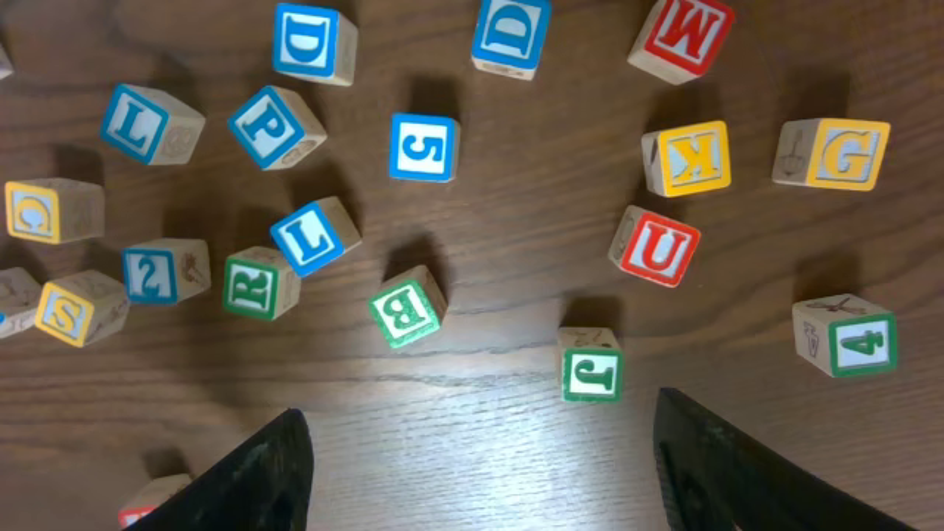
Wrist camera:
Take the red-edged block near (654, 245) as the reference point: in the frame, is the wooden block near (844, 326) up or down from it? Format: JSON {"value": "down"}
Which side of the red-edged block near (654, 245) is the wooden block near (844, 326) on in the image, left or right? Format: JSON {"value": "right"}
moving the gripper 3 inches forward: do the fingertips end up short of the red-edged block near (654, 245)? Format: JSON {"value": true}
